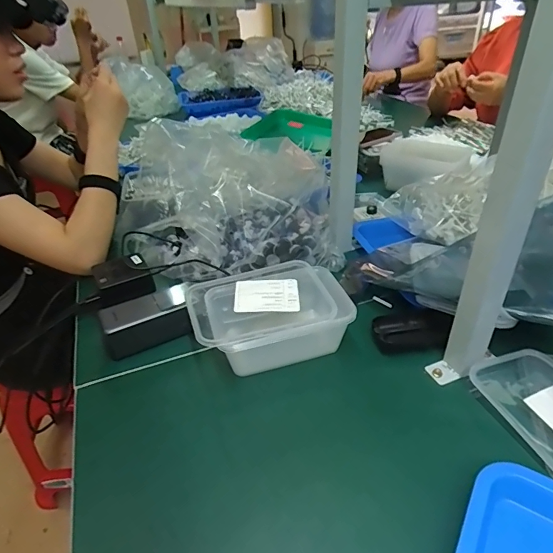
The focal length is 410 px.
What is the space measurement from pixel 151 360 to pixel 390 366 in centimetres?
30.2

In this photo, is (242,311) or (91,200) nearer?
(242,311)

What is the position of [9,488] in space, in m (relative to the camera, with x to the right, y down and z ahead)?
(-0.753, 0.596, 1.141)

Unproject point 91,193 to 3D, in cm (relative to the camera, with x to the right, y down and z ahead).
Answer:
(-29.0, -13.0, 63.4)

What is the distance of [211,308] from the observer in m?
0.488

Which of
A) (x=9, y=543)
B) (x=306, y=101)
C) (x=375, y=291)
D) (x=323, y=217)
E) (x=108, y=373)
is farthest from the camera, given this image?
(x=306, y=101)

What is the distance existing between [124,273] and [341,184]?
0.361m

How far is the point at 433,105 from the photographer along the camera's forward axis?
1.382 meters

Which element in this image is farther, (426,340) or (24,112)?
(24,112)

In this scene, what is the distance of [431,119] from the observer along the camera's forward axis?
1.446 metres

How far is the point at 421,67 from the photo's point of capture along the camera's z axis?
1713 mm

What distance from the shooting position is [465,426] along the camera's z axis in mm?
424

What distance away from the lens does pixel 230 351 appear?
44.7 centimetres

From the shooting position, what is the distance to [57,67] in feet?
5.147

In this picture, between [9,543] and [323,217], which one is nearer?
[323,217]

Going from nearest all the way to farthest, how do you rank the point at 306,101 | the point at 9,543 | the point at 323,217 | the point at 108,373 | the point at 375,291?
the point at 108,373
the point at 375,291
the point at 323,217
the point at 9,543
the point at 306,101

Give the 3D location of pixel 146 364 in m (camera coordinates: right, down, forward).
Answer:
(-0.167, 0.113, 0.521)

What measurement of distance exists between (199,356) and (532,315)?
0.389 metres

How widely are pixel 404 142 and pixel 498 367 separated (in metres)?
0.635

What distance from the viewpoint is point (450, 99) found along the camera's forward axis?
1.343 meters

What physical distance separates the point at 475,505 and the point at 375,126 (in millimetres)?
1263

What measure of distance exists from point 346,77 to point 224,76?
1.418 meters

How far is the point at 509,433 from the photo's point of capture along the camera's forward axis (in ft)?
1.356
